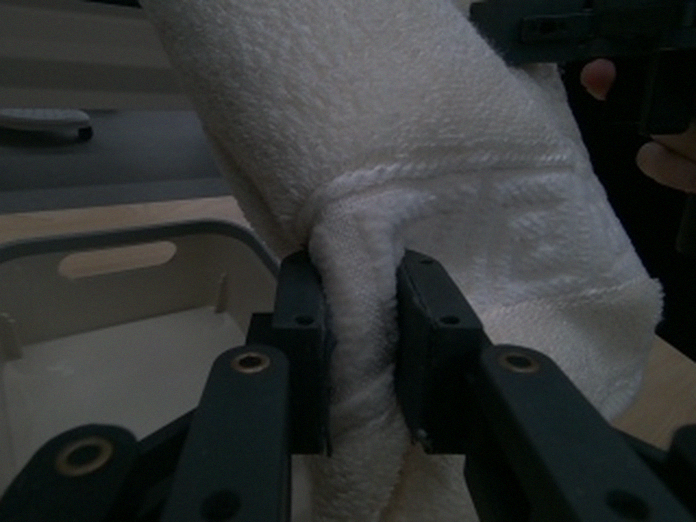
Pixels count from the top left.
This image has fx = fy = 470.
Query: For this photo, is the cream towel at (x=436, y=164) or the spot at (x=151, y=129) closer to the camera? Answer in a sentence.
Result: The cream towel at (x=436, y=164) is in front.
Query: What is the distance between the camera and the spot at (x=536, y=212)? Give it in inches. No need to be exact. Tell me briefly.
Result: Around 5 inches.
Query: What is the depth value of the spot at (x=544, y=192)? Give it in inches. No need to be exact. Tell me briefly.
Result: 5 inches, roughly.
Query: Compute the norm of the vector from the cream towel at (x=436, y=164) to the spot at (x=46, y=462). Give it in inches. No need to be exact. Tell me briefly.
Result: 4 inches
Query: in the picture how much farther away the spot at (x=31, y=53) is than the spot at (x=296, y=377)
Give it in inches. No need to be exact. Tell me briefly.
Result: Around 40 inches, I think.
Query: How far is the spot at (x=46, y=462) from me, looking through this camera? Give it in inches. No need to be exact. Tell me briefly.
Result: Around 2 inches.
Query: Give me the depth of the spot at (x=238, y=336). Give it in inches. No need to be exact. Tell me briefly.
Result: 15 inches from the camera.
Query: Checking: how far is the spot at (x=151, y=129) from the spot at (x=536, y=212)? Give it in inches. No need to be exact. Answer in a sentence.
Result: It comes to 82 inches.
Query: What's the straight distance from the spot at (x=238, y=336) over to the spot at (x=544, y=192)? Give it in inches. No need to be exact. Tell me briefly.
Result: Approximately 12 inches.
